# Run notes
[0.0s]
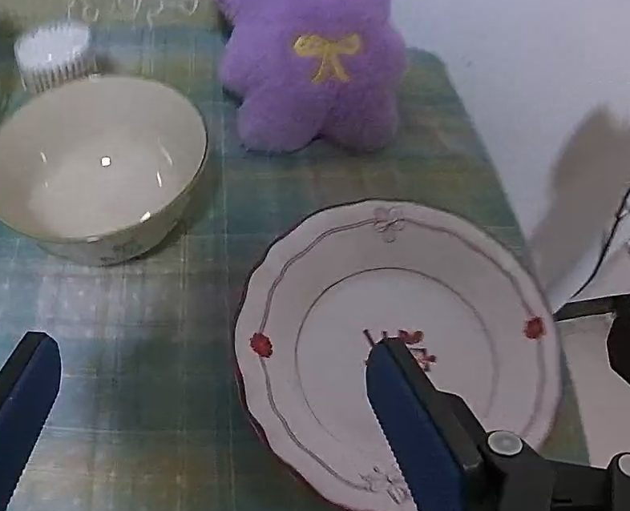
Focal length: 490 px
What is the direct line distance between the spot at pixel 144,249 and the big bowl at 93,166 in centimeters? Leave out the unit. 7.4
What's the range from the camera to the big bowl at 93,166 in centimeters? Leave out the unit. 27.4
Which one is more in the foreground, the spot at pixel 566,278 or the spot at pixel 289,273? spot at pixel 289,273
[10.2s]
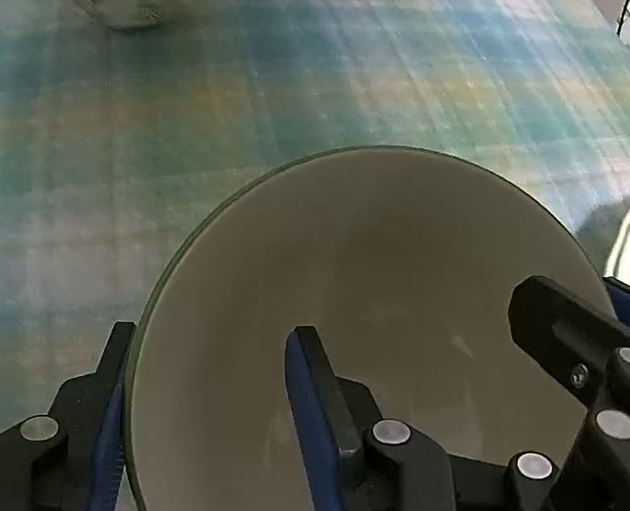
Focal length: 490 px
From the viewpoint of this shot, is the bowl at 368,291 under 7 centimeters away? no
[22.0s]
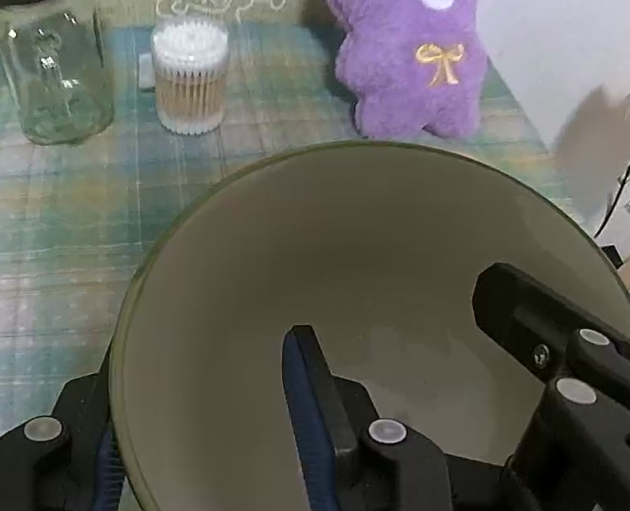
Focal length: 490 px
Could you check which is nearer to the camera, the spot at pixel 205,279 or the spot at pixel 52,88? spot at pixel 205,279
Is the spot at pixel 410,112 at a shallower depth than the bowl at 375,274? no
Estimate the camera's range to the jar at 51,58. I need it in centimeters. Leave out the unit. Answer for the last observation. 25.4
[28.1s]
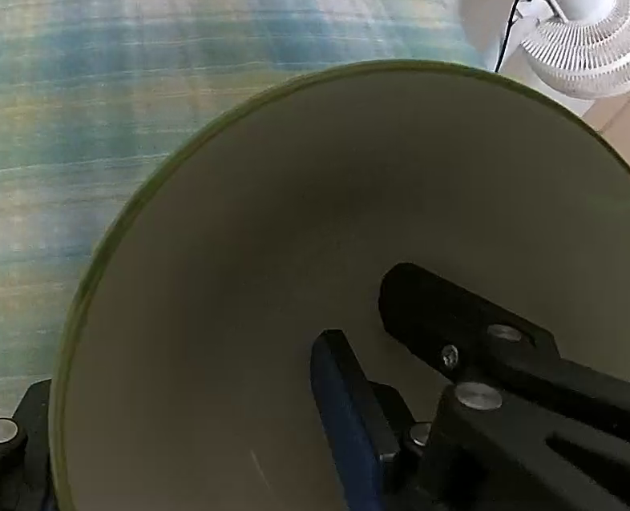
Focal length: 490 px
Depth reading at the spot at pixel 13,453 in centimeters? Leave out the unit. 6.6
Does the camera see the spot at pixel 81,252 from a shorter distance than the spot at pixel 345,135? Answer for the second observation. yes
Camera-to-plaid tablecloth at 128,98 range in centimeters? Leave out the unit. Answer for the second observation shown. 23.9
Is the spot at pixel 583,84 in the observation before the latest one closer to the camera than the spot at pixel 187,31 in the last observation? no
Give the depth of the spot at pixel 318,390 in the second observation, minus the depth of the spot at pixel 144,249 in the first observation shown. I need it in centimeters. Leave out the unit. -15.3
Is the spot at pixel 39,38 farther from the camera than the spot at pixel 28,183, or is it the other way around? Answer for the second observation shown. spot at pixel 39,38
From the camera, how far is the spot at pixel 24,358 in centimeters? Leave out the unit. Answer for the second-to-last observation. 24.8
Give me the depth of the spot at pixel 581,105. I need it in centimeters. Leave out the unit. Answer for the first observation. 55.7
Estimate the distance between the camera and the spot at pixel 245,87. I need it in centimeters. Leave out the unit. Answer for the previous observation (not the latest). 39.8
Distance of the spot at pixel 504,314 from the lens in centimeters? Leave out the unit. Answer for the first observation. 27.0
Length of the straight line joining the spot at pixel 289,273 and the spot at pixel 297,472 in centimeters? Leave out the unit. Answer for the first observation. 10.3
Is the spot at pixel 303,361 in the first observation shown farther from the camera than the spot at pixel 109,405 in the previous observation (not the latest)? yes
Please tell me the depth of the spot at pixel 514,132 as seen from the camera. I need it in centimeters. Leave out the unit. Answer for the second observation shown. 28.4
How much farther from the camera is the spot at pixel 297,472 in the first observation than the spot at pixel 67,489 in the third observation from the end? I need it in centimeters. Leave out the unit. 13.2
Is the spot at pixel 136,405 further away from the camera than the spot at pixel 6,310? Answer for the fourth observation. no
